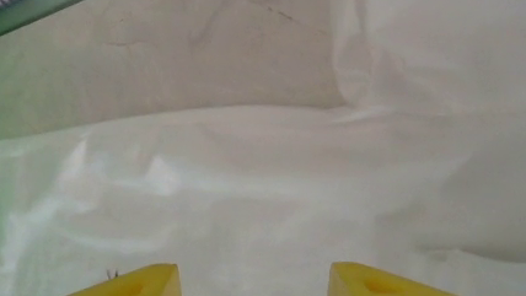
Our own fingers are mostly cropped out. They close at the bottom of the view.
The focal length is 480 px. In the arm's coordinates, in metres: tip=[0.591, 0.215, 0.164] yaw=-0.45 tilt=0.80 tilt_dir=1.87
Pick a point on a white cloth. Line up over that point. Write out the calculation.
White cloth: pixel (227, 192)
Going straight down, the gripper lands at: (442, 210)
Error right in the picture ≈ -0.119 m
Error up in the picture ≈ 0.003 m
Picture right, in the arm's axes = (cos(yaw), sin(yaw)) = (cos(-0.45), sin(-0.45)) = (0.900, -0.435)
Picture up, in the arm's axes = (-sin(yaw), cos(yaw)) = (0.435, 0.900)
Move = error right · picture right + error up · picture up = -0.119 · (0.900, -0.435) + 0.003 · (0.435, 0.900) = (-0.106, 0.054) m
Goal = tip + move = (0.591, 0.215) + (-0.106, 0.054) = (0.485, 0.269) m
Length of the move = √((-0.106)² + 0.054²) = 0.119 m
Lined up before moving (within 0.02 m)? 0.119 ≥ 0.02, so no
